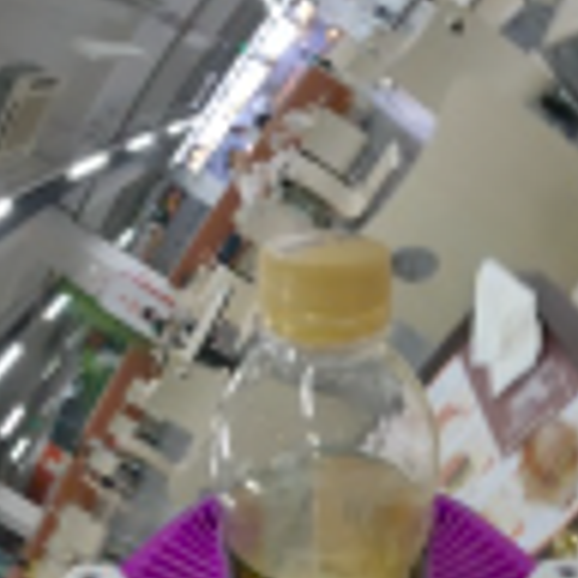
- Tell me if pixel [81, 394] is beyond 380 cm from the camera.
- yes
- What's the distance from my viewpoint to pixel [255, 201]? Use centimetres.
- 411.0 cm
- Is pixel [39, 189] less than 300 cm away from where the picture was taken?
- no
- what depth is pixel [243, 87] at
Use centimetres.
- 701.2 cm
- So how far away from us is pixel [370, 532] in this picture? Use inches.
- 3.8 in
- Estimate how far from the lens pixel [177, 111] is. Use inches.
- 285.2 in
